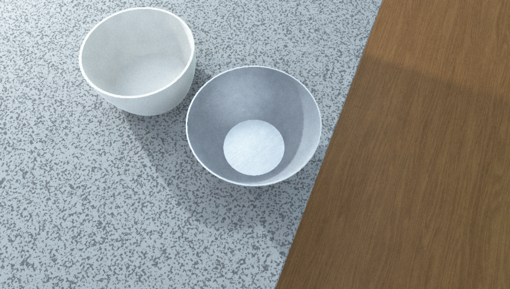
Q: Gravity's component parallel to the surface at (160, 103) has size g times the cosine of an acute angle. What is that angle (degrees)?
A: 10°
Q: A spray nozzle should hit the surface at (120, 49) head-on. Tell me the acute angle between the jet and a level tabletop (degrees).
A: 18°
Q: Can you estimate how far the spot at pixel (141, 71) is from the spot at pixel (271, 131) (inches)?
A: 10 inches
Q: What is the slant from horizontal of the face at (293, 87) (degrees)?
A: 73°
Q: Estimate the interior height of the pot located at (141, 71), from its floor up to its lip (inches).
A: 3 inches
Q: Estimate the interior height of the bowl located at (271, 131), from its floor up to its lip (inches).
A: 3 inches
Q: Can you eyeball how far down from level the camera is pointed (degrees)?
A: 65°
